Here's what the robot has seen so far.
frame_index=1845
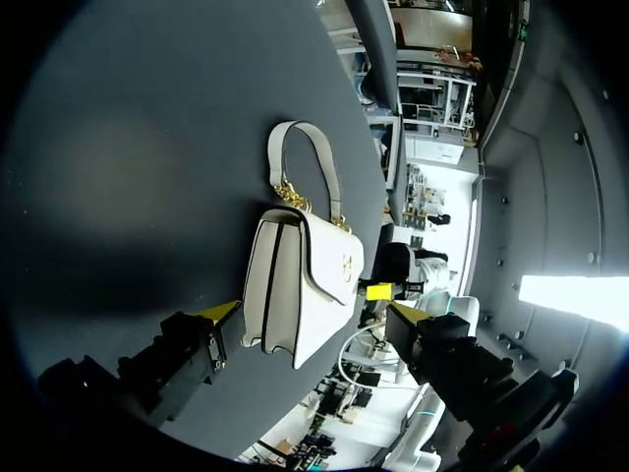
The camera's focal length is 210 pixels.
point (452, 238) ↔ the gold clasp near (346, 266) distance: 569 centimeters
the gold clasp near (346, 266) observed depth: 23 centimeters
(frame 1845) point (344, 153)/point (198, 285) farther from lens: point (344, 153)
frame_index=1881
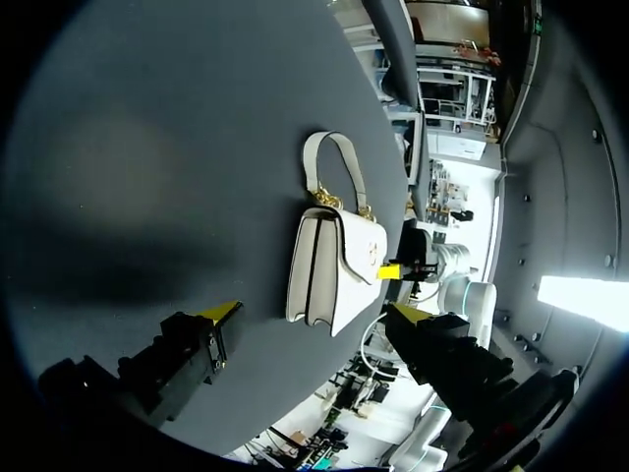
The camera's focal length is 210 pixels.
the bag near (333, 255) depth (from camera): 21 centimeters
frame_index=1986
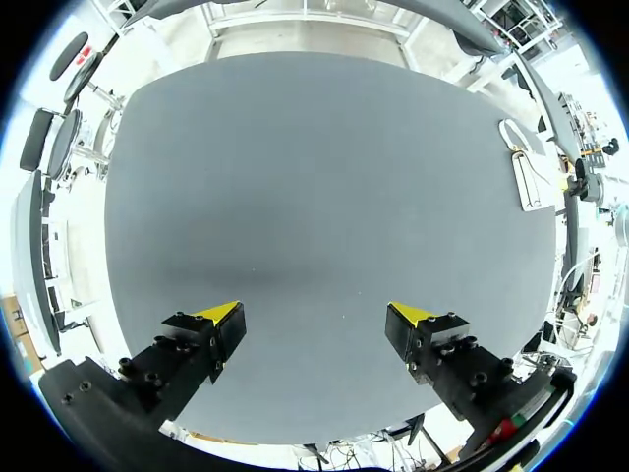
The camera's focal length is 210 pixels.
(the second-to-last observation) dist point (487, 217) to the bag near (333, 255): 573 centimeters
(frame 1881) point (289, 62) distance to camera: 16 centimeters
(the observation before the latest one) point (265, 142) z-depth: 16 centimeters
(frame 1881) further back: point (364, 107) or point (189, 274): point (364, 107)
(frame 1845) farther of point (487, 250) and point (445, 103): point (487, 250)
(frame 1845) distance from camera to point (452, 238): 462 centimeters
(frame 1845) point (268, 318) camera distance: 15 centimeters
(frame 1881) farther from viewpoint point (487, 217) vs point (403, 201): point (487, 217)
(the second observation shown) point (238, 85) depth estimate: 12 centimeters
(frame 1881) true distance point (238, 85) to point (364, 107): 27 centimeters
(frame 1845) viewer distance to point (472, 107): 246 centimeters
